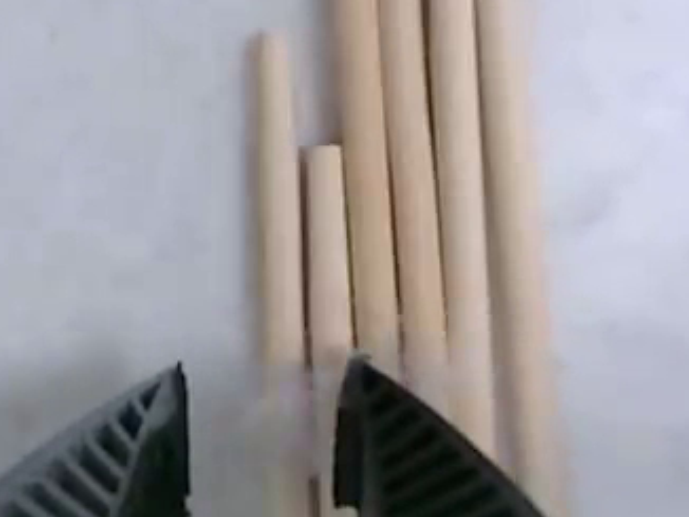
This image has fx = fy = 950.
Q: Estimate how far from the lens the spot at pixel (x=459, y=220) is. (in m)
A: Around 0.142 m.
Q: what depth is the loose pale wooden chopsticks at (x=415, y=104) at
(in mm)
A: It's roughly 140 mm from the lens.
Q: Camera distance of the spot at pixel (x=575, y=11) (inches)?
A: I'd estimate 5.6 in.
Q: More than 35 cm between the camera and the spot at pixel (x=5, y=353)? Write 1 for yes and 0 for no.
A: 0
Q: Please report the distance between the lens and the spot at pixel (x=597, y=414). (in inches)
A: Looks like 6.0 in.
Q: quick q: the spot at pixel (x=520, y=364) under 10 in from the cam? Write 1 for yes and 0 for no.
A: 1
